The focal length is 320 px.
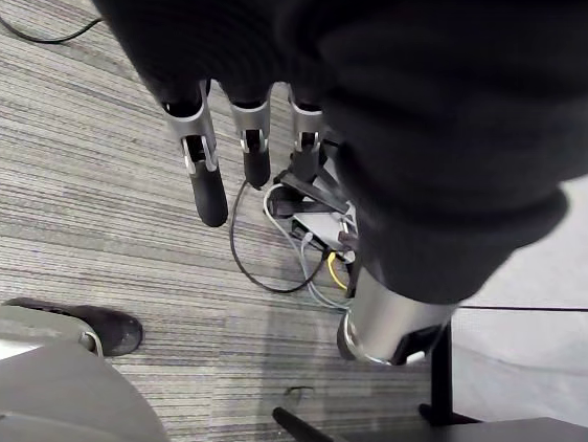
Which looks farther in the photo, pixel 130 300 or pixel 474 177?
pixel 130 300

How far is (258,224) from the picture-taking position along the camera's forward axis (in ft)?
2.157

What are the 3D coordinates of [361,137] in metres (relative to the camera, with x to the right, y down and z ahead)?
(0.011, -0.014, 0.053)

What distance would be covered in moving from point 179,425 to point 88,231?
0.354 metres

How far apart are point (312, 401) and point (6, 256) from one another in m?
0.591

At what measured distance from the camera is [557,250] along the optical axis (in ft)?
2.015

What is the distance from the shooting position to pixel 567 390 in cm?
55.3

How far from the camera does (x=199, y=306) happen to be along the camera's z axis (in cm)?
56.8

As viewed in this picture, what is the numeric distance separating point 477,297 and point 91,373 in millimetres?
781

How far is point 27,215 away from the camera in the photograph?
47.5 cm

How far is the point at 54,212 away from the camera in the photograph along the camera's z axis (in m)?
0.494

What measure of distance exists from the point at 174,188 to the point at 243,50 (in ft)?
1.865

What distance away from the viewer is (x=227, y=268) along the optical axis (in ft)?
1.990

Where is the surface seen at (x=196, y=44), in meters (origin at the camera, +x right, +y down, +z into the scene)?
(-0.020, -0.036, 0.065)

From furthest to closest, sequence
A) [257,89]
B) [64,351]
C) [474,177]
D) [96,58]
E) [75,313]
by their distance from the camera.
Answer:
[96,58] → [75,313] → [64,351] → [257,89] → [474,177]

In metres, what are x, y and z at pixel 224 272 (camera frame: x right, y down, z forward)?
(-0.135, 0.101, 0.603)

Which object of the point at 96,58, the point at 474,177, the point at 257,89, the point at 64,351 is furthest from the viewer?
the point at 96,58

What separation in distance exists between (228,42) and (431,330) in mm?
86

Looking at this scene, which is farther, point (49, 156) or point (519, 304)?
point (519, 304)

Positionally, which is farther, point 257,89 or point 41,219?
point 41,219

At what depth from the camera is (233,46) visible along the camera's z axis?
6.5 centimetres

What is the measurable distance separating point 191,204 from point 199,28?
56.8 cm

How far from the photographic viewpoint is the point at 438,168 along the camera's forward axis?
1.95 inches
